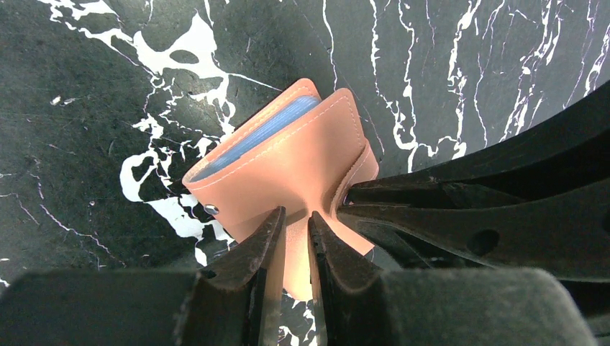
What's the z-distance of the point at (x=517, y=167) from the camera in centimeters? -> 9.1
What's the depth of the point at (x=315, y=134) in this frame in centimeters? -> 13.7
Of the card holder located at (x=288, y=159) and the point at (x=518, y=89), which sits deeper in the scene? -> point at (x=518, y=89)
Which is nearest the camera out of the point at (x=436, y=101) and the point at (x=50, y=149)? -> point at (x=50, y=149)
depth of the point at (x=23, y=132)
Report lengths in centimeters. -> 9.7
